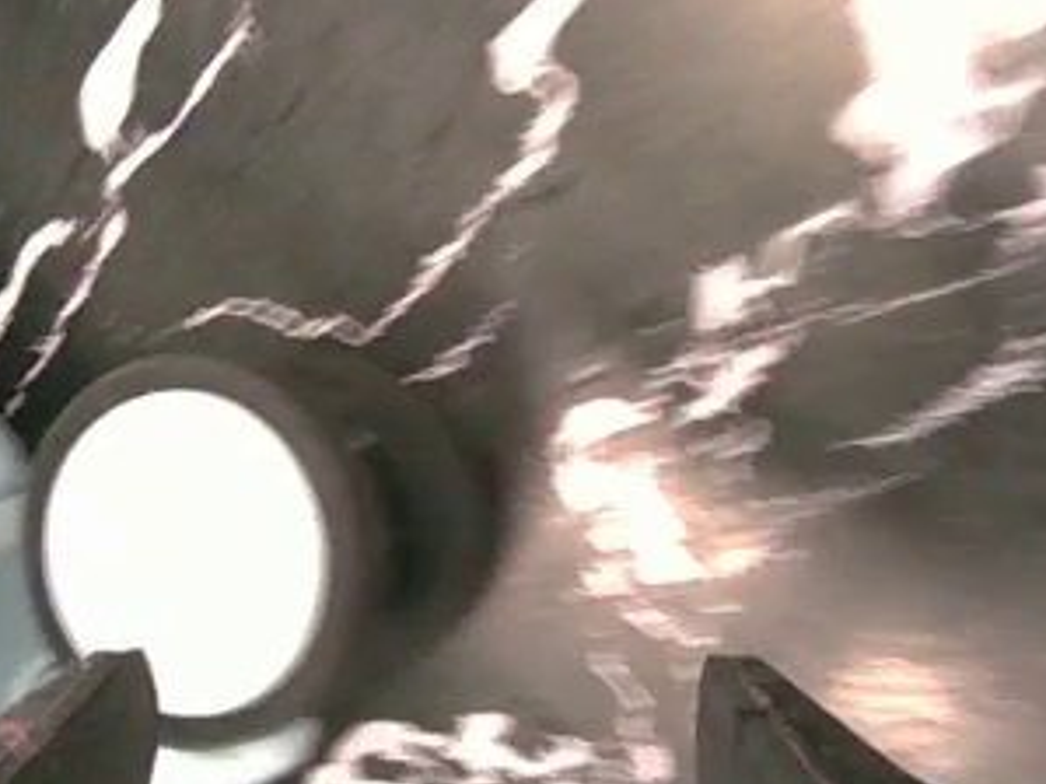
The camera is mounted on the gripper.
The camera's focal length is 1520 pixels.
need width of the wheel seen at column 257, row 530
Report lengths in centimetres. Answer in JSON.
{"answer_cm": 5.0}
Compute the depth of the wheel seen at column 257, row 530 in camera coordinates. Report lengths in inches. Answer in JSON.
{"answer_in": 7.8}
